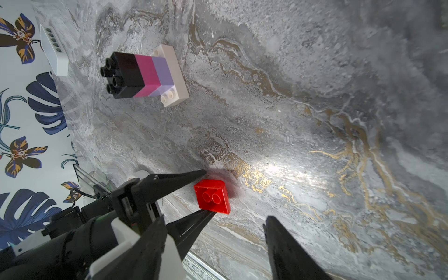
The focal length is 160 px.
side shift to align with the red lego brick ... 1.0 centimeters to the left
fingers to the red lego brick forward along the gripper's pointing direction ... 8.6 centimeters
